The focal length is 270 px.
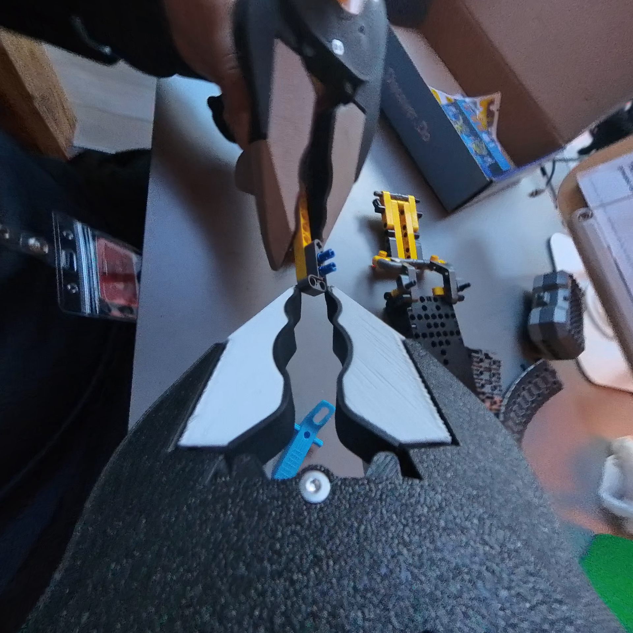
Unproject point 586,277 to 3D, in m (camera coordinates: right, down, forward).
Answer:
(0.404, -0.058, 0.397)

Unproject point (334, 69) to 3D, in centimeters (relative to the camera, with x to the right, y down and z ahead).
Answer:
(1.0, -13.2, 14.2)

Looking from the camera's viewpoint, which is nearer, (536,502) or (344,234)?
(536,502)

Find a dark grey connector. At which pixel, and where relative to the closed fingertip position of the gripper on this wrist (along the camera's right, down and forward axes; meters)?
(313, 270), offset (-0.001, -0.010, -0.010)

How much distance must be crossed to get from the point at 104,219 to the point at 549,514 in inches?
12.95

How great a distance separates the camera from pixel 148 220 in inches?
7.57

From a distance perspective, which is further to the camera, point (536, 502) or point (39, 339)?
point (39, 339)

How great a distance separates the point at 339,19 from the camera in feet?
0.43

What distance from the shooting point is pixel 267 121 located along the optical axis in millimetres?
122

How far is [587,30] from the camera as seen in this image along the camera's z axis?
1.146 ft

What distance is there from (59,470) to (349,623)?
0.761ft

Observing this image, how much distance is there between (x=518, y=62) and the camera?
0.39 metres

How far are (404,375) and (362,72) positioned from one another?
0.548 feet

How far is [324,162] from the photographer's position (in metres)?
0.16

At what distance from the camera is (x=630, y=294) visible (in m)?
0.28

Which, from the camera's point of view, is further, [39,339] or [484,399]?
[484,399]

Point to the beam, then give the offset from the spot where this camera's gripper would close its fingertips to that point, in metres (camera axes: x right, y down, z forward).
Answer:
(302, 222), offset (-0.007, -0.040, 0.001)

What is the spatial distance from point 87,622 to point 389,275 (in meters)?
0.26

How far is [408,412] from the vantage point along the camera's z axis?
7.1 centimetres
